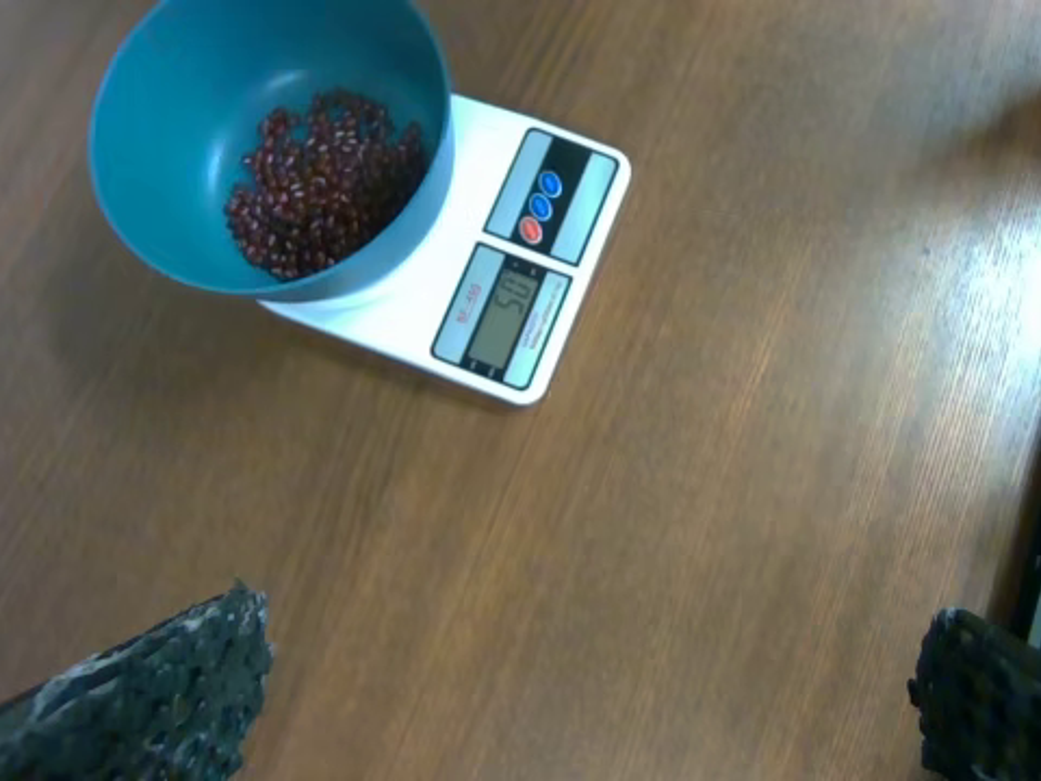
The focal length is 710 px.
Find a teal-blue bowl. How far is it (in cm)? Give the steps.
Pixel: (220, 61)
Endpoints: (90, 150), (452, 150)
Span in the image = 452 − 90 = 362 px
True span ≈ 16.6 cm
Distance from the camera = focal length × true span ÷ span in the image = 710 × 16.6 ÷ 362 = 32.6 cm
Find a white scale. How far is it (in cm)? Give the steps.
Pixel: (469, 313)
Endpoints: (400, 362), (498, 109)
Span in the image = √((498 − 400)² + (362 − 109)²) = 271 px
True span ≈ 15.4 cm
Distance from the camera = focal length × true span ÷ span in the image = 710 × 15.4 ÷ 271 = 40.3 cm
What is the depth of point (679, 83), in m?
0.419
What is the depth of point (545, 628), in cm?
35.7
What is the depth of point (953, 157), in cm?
39.7
